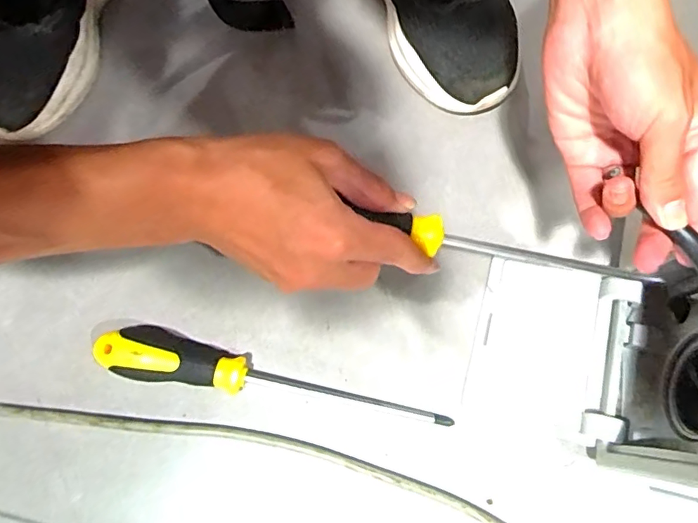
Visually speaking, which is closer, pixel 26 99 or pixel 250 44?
pixel 26 99

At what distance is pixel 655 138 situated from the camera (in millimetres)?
238

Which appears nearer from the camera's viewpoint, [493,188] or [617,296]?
[617,296]

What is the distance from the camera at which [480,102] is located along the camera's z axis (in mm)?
403

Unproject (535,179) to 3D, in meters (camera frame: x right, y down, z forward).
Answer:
(0.152, -0.067, 0.408)

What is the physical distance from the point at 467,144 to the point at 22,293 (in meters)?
0.367

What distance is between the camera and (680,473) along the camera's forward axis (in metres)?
0.244

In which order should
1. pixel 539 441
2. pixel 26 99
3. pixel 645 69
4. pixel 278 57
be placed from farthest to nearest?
1. pixel 278 57
2. pixel 26 99
3. pixel 539 441
4. pixel 645 69

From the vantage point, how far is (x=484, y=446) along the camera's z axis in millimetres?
347

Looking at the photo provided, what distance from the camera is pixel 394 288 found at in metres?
0.381

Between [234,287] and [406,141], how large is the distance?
0.186m

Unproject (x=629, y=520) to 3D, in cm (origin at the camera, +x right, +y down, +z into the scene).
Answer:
(18.3, 16.9, 32.6)

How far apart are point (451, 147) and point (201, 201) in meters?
0.253

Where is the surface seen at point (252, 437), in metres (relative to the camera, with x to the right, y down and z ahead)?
(-0.066, 0.120, 0.340)

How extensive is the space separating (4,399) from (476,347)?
1.097ft

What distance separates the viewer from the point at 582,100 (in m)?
0.262

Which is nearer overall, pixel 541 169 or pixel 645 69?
pixel 645 69

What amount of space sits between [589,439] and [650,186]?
0.589 ft

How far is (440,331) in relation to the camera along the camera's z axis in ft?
1.219

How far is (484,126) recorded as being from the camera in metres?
0.424

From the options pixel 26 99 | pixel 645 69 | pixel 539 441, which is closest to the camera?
pixel 645 69

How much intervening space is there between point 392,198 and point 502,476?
0.210 meters

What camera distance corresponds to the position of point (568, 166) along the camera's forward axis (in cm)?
28.6
